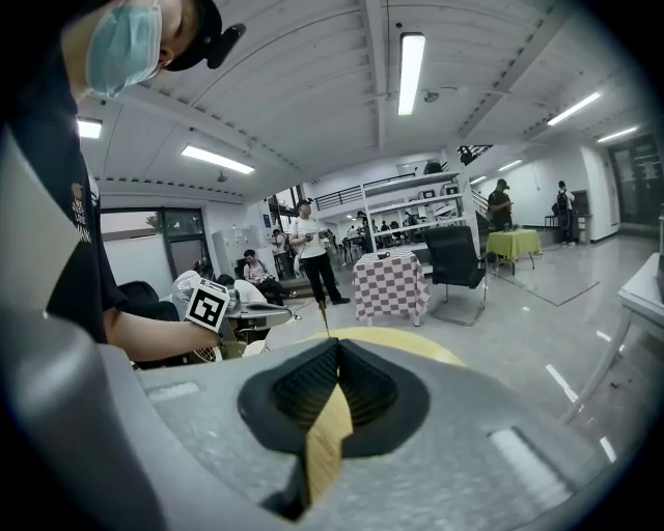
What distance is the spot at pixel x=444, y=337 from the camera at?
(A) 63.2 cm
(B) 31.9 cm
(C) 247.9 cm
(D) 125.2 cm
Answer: D
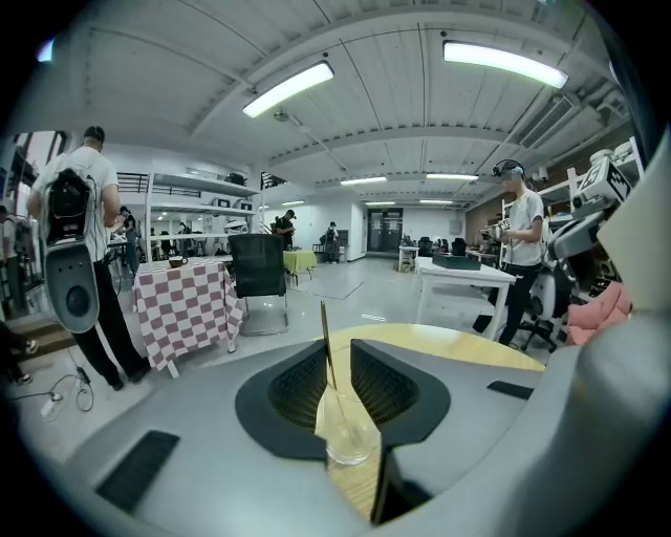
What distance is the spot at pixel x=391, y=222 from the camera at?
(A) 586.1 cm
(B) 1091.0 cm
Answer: A
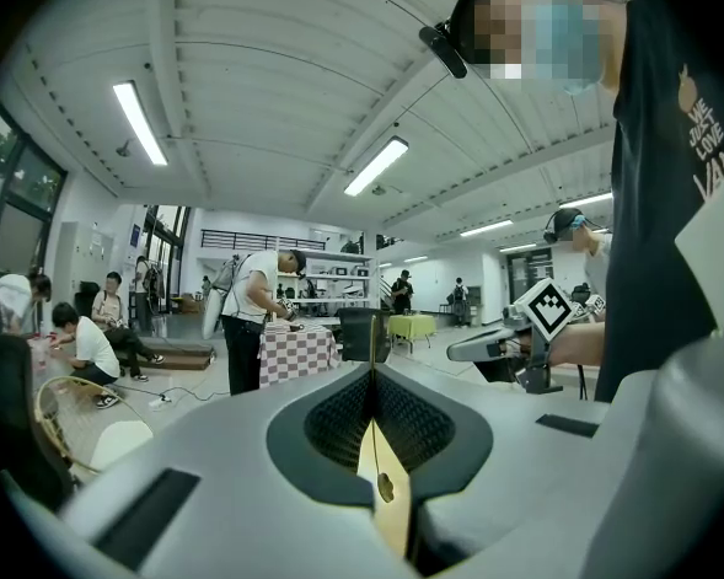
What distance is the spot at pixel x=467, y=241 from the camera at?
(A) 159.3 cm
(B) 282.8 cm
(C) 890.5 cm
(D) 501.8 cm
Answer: D
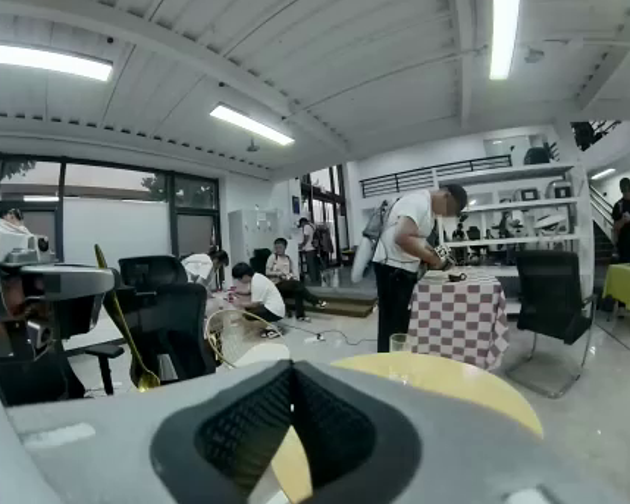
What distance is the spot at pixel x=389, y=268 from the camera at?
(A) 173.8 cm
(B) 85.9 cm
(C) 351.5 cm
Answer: A
